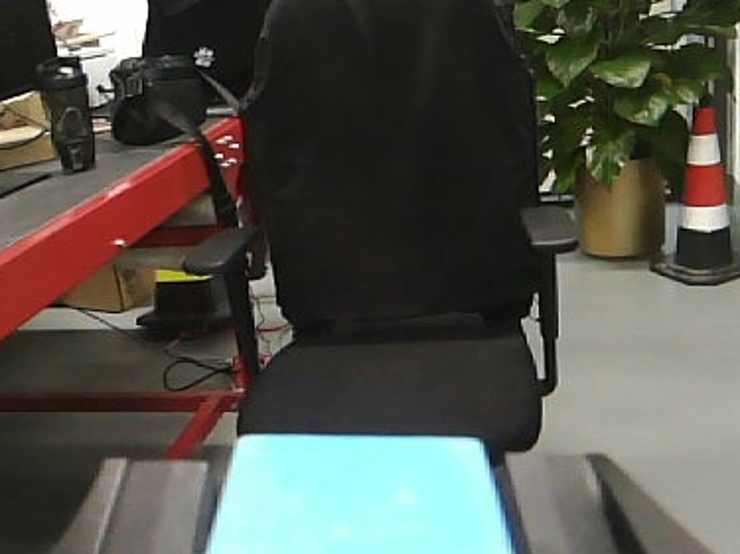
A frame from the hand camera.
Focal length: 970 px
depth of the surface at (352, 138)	1.79 m
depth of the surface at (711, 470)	1.99 m
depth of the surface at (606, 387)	2.36 m
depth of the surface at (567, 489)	0.10 m
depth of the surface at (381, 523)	0.09 m
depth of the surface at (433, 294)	1.82 m
